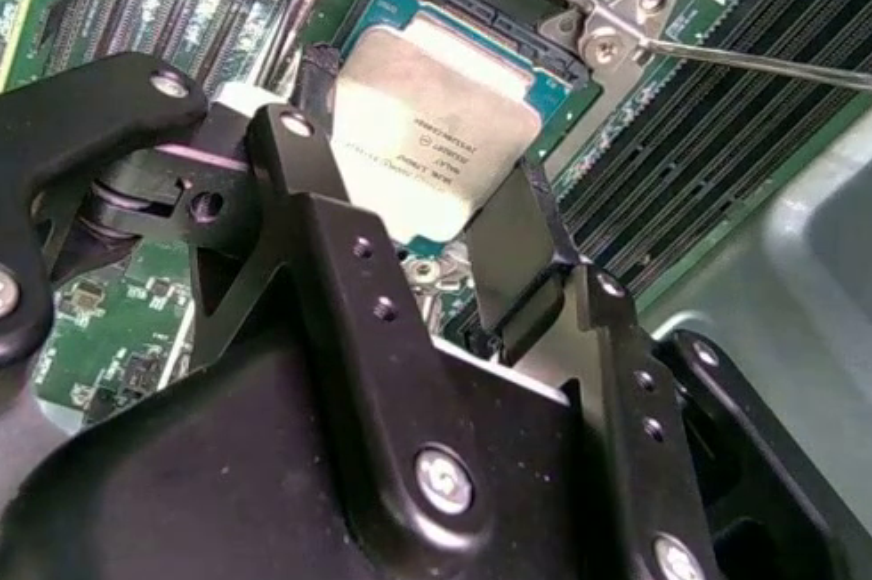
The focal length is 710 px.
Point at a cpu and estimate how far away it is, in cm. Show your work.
Position in the image: (440, 127)
Opposite edges: (342, 70), (506, 174)
Apparent size = √((506 - 342)² + (174 - 70)²) = 194 px
Physical size ≈ 4.3 cm
Depth = focal length · physical size / apparent size = 710 · 4.3 / 194 = 15.7 cm
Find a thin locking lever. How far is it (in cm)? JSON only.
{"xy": [785, 68], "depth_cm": 11.6}
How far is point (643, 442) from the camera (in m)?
0.08
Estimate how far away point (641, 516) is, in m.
0.07
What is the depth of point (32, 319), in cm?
6.2
